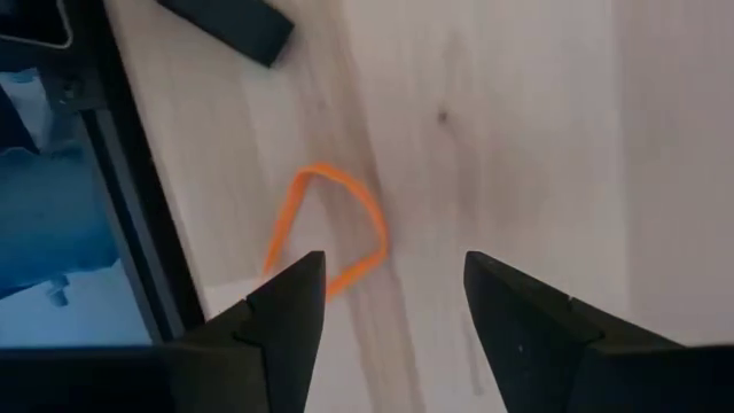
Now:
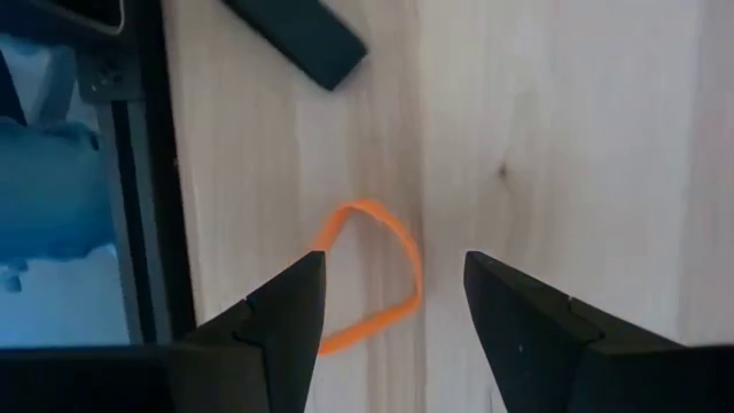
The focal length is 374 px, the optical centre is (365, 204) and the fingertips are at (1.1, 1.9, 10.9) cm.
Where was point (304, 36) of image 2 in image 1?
[232, 19]
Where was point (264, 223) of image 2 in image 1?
[236, 200]
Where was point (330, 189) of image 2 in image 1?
[287, 158]
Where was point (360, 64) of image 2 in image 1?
[292, 37]
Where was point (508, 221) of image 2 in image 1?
[456, 167]
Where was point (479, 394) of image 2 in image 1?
[461, 343]
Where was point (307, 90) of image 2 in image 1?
[251, 69]
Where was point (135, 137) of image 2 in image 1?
[110, 142]
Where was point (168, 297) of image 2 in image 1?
[169, 284]
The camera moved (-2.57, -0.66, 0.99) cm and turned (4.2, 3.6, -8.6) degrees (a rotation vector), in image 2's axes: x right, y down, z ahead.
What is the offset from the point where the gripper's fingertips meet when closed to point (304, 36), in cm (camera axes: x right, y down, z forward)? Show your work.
Match in image 1: (232, 19)
Lens distortion: small
Without the rotation = (232, 19) rotated by (-4.2, -3.6, 8.6) degrees = (237, 29)
Parallax in x = 237 − 304 = -67 px
Pixels from centre = 237 − 365 = -128 px
Depth = (focal length × move right − pixels from centre × move ahead) ÷ parallax = (374 × (-2.57) − (-128) × 0.99) ÷ (-67) = (-961.18 − (-126.72)) ÷ (-67) = -834.46 ÷ (-67) = 12.5 cm
Right of the camera = (x − centre x) × depth ÷ focal length = (304 − 365) × 12.5 ÷ 374 = -2.0 cm
Down from the camera = (y − centre y) × depth ÷ focal length = (36 − 204) × 12.5 ÷ 374 = -5.6 cm
Offset = (right, down, depth) − fingertips = (-2.0, -5.6, 12.5) − (1.1, 1.9, 10.9) = (-3.1, -7.5, 1.6) cm
Between the fingers? no
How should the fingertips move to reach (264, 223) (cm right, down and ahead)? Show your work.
Match in image 1: (236, 200)
Lens distortion: small
Without the rotation = (236, 200) rotated by (-4.2, -3.6, 8.6) degrees = (209, 206)
Parallax in x = 209 − 264 = -55 px
Pixels from centre = 209 − 365 = -156 px
Depth = (focal length × move right − pixels from centre × move ahead) ÷ parallax = (374 × (-2.57) − (-156) × 0.99) ÷ (-55) = (-961.18 − (-154.44)) ÷ (-55) = -806.74 ÷ (-55) = 14.7 cm
Right of the camera = (x − centre x) × depth ÷ focal length = (264 − 365) × 14.7 ÷ 374 = -4.0 cm
Down from the camera = (y − centre y) × depth ÷ focal length = (223 − 204) × 14.7 ÷ 374 = 0.7 cm
Offset = (right, down, depth) − fingertips = (-4.0, 0.7, 14.7) − (1.1, 1.9, 10.9) = (-5.1, -1.2, 3.8) cm
Between the fingers? no
